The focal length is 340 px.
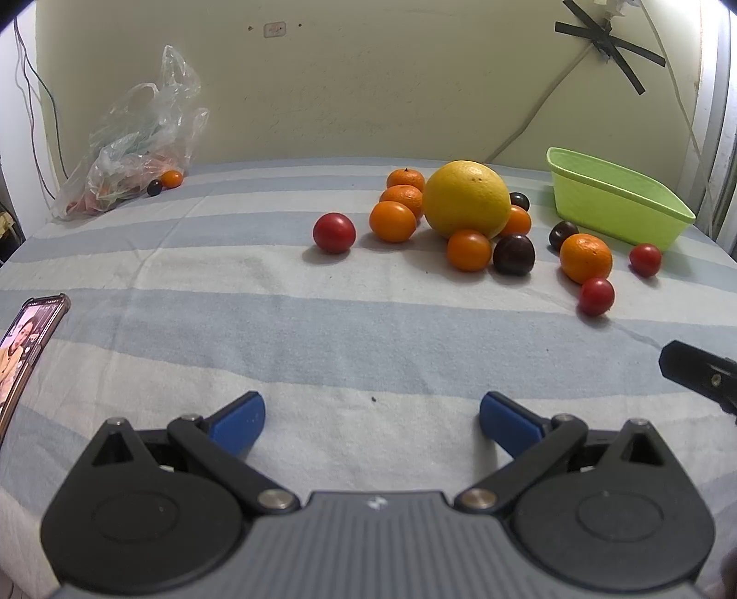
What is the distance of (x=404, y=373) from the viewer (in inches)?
6.44

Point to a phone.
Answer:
(28, 341)

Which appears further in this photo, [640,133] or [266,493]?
[640,133]

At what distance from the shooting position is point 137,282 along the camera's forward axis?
0.223 meters

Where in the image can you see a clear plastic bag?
[134,138]

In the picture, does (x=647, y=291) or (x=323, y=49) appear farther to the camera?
(x=323, y=49)

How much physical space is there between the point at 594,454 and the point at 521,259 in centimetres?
16.0

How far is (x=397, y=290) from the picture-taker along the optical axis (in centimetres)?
21.2

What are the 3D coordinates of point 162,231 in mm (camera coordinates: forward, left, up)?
(288, 216, 86)

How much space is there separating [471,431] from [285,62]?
0.523m

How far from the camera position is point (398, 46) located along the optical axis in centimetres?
37.4

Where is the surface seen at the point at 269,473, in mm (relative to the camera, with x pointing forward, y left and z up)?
(124, 44, -64)

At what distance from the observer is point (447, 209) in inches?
8.68

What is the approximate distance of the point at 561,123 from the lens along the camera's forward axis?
0.427 meters

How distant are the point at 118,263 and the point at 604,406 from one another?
0.382 meters

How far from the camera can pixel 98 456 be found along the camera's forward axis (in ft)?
0.200

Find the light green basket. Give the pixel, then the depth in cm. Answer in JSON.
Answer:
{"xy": [617, 203], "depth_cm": 25.0}

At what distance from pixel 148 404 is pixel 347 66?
484 mm

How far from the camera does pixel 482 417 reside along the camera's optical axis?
13.6cm

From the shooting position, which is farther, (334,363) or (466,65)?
(466,65)

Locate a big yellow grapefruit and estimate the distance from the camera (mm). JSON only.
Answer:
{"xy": [466, 198], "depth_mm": 211}
